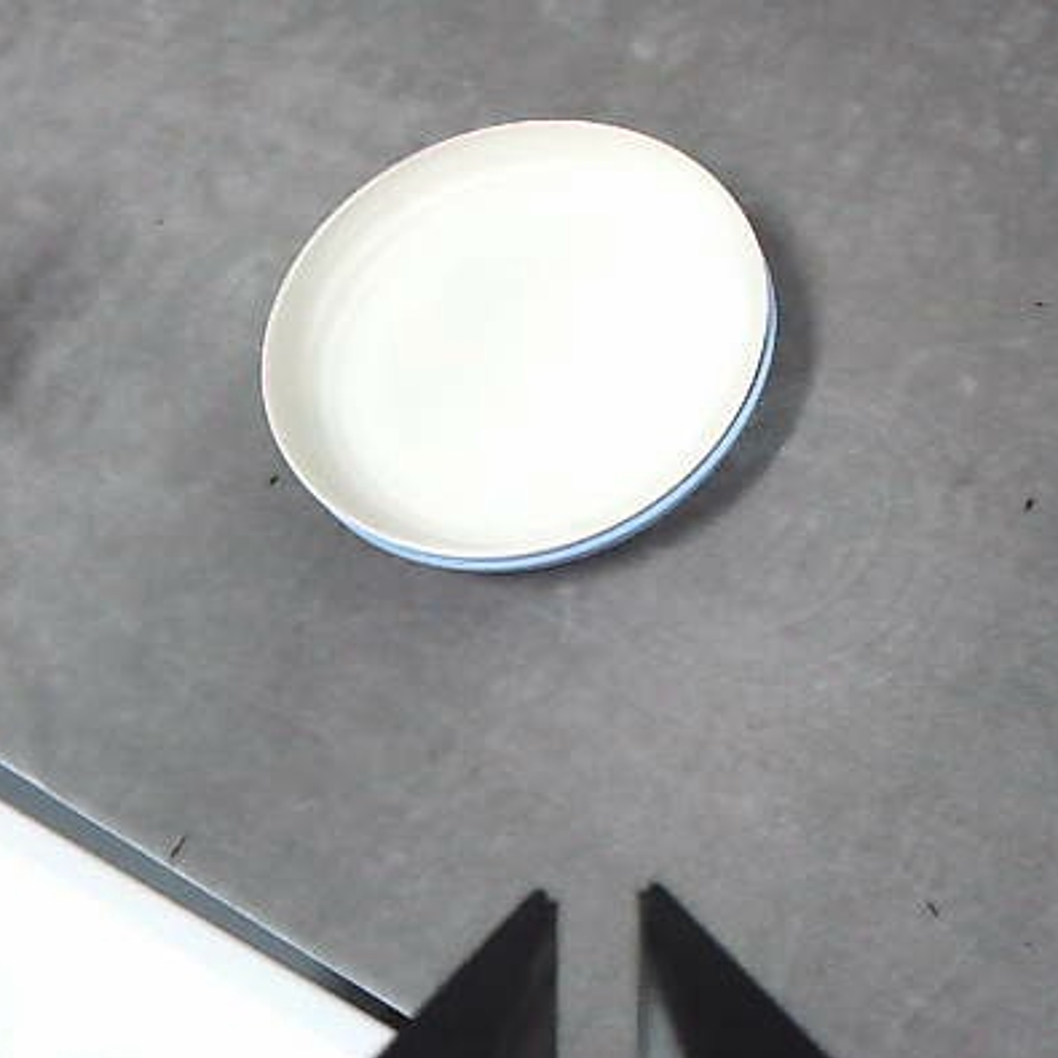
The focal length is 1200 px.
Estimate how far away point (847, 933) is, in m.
0.377
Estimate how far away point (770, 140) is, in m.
0.528
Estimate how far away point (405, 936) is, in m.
0.411
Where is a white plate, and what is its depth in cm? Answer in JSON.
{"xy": [520, 346], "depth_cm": 49.5}
